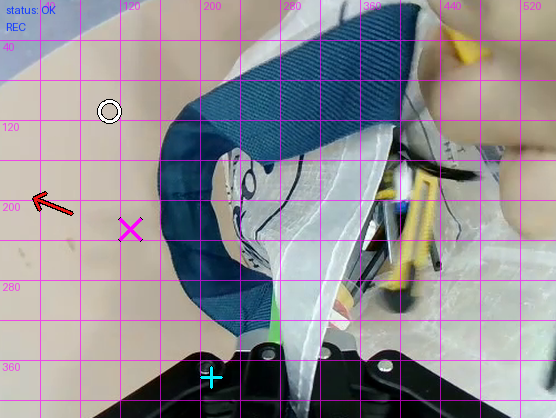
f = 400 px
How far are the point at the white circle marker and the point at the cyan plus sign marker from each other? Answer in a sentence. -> The actual distance between the point at the white circle marker and the point at the cyan plus sign marker is close to 0.33 m.
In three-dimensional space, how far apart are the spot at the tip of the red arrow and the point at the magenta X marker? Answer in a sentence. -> The segment joining the spot at the tip of the red arrow and the point at the magenta X marker has a length of 0.11 m.
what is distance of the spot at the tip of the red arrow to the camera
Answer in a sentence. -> The scene depth at the spot at the tip of the red arrow is 0.35 m.
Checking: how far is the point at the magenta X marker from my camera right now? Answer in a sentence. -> The distance from the camera to the point at the magenta X marker is 0.36 m.
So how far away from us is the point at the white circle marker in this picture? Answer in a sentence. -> In this image, the depth of the point at the white circle marker is roughly 0.36 m.
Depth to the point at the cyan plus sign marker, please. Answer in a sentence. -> The point at the cyan plus sign marker is at a depth of 0.10 m.
